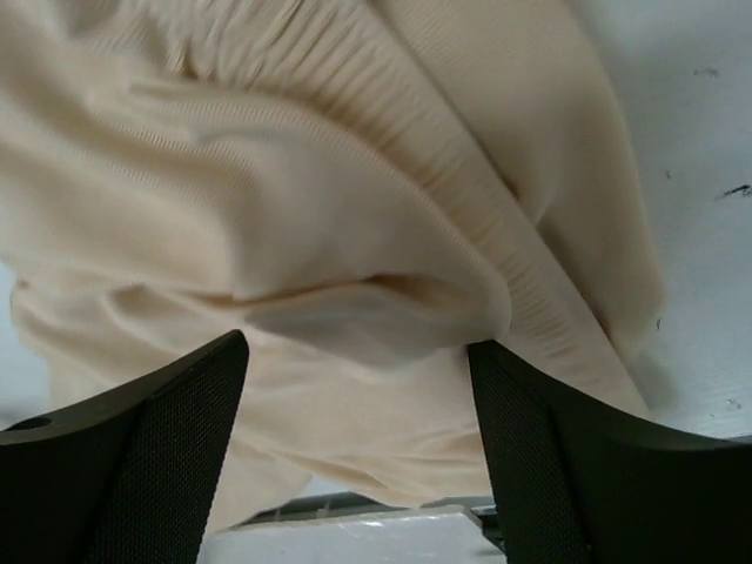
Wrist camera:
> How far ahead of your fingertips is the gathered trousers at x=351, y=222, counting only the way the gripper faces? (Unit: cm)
1.3
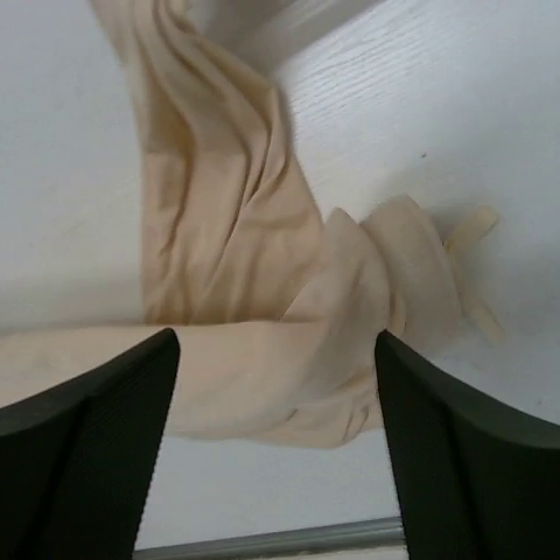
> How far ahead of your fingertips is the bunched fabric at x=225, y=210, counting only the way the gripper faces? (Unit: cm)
22.2
